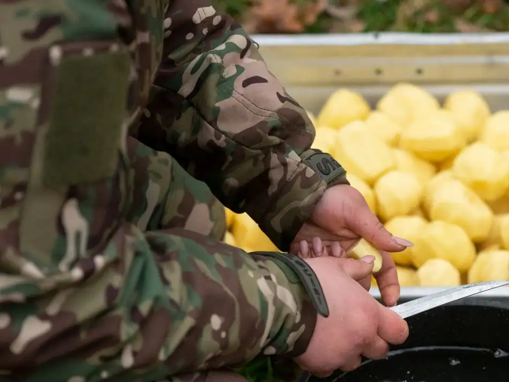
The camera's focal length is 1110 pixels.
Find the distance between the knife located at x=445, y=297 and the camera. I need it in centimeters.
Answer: Its depth is about 104.1 centimeters.
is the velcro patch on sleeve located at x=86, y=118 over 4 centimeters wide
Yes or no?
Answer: Yes
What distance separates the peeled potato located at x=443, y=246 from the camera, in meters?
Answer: That's 1.259 meters.
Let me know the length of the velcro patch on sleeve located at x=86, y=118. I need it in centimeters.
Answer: close to 9.5 centimeters
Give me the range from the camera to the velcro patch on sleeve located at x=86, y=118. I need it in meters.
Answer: It's roughly 0.784 meters from the lens.
